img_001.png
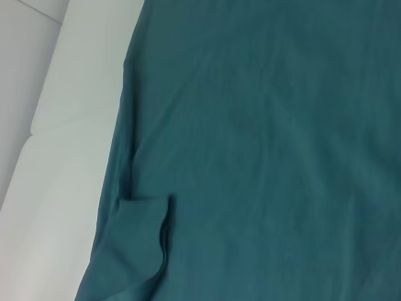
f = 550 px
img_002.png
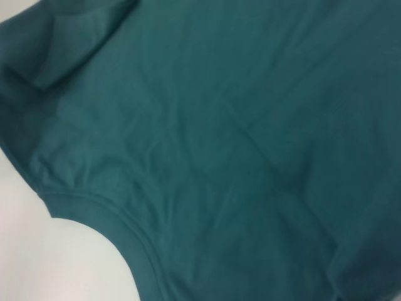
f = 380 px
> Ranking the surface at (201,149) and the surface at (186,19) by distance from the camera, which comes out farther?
surface at (186,19)
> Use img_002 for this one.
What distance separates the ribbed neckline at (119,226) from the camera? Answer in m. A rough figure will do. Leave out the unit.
0.31
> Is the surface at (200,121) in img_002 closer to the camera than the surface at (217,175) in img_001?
yep
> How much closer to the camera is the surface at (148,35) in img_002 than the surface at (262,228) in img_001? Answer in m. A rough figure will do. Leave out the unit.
0.06
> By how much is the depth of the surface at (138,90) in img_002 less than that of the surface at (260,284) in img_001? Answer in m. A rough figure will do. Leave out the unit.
0.05
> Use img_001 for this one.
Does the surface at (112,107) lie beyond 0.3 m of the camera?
yep
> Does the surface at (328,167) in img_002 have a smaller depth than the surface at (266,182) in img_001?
yep
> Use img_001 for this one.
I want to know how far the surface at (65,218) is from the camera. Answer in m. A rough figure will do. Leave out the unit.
0.68
